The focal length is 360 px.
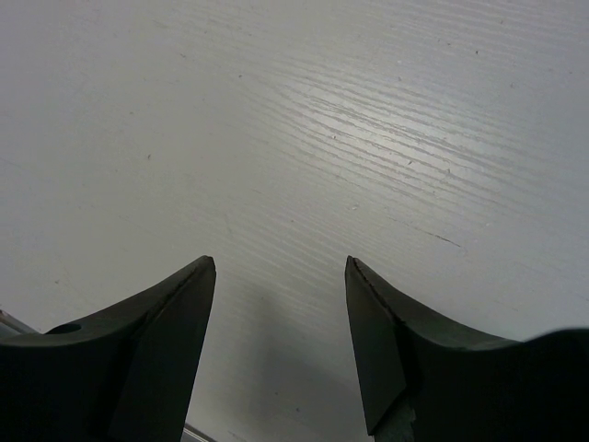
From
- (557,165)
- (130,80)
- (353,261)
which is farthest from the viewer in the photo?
(130,80)

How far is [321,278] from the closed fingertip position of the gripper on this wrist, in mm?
48

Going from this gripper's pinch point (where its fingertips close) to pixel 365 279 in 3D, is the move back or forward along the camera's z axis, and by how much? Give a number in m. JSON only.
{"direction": "back", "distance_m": 0.032}

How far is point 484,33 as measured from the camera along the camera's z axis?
0.572 feet

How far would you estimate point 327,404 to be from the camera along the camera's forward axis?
191 millimetres

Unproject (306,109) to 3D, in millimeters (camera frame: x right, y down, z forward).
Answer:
(7, -63, 194)

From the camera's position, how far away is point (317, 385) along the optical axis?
192 mm

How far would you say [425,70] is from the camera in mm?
180

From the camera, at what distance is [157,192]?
21.4 centimetres

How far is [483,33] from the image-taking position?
174mm

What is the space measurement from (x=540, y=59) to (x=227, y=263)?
7.37 inches

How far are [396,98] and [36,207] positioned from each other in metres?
0.233

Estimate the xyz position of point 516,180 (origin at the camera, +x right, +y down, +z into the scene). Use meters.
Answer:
(0.106, -0.022, 0.171)

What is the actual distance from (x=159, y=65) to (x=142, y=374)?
0.625ft

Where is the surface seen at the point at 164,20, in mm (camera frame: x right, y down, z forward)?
(-78, -123, 213)

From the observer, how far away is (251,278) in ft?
0.657

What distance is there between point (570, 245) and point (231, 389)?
18.8cm

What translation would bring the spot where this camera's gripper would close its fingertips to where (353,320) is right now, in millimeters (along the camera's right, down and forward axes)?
(28, 18, -16)

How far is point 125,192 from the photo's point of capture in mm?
218

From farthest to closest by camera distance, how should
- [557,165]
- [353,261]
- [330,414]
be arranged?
[330,414] > [557,165] > [353,261]

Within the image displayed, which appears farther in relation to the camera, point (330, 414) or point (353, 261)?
point (330, 414)

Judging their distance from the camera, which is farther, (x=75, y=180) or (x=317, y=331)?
(x=75, y=180)

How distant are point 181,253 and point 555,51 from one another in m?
0.216

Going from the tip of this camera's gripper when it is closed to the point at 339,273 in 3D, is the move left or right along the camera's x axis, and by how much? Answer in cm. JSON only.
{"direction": "right", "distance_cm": 3.0}

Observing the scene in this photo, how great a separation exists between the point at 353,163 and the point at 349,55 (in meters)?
0.057

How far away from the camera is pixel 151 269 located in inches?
8.43
